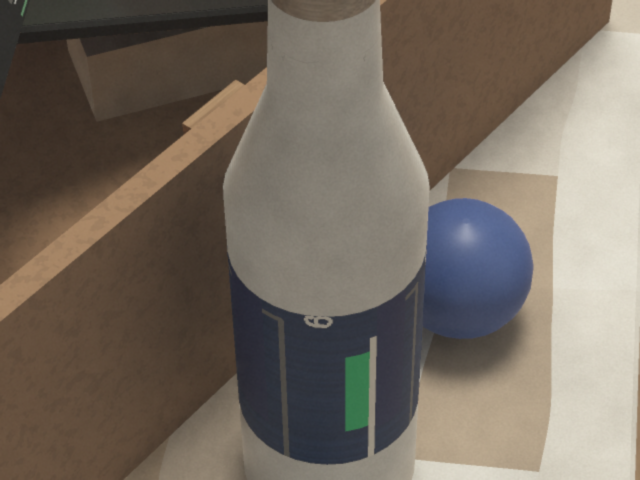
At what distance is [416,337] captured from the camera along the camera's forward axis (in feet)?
1.758

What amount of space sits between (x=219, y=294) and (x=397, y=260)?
114 mm

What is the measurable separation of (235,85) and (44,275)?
197 mm

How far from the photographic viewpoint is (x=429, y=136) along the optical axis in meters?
0.666

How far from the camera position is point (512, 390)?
24.59 inches

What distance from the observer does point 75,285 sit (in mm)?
516

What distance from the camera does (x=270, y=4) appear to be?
0.446m

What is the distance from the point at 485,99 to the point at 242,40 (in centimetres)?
10.3

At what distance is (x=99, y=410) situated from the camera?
56.4 cm

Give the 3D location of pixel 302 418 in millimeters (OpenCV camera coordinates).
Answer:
(-5, 56, 539)

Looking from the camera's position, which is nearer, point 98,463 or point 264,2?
point 98,463

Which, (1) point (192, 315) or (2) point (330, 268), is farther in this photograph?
(1) point (192, 315)

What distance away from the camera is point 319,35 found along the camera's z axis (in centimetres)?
44.0

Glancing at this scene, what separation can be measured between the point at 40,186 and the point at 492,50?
187 millimetres

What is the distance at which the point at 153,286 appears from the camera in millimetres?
553

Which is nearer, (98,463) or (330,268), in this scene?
(330,268)

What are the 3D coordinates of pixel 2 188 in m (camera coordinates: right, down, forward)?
(-0.127, -0.021, 0.690)
